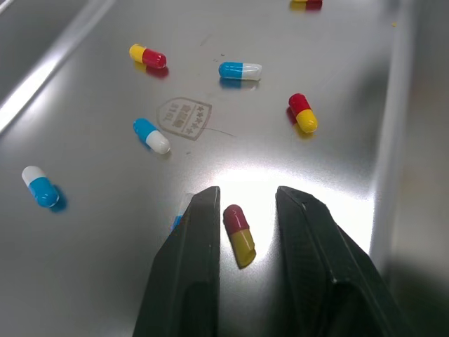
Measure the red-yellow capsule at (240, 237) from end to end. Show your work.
Physical span ~ 2.1 cm
Opposite edges: (229, 205), (249, 264)
Span in pixels = sqrt((249 - 229)**2 + (264 - 205)**2) = 62 px
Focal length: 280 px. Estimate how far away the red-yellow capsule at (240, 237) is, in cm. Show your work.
Depth = focal length * physical span / span in pixels = 280 * 2.1 / 62 = 9.5 cm
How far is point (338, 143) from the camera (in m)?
0.113
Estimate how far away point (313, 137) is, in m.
0.114
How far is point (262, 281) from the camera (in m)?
0.091
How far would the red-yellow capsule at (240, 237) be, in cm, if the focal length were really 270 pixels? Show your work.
Depth = focal length * physical span / span in pixels = 270 * 2.1 / 62 = 9.1 cm
